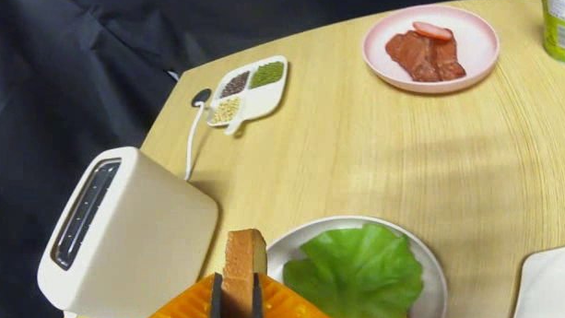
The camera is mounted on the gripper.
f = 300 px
How much distance separates the camera from the spot at (64, 53)?
Answer:
around 724 mm
Find the difference in distance from the camera, the spot at (69, 132) versus the spot at (94, 191).
Answer:
around 516 mm
So which is further, the spot at (437, 62) or the spot at (325, 311)?
Answer:
the spot at (437, 62)
depth from camera for the spot at (284, 254)
Answer:
around 300 mm
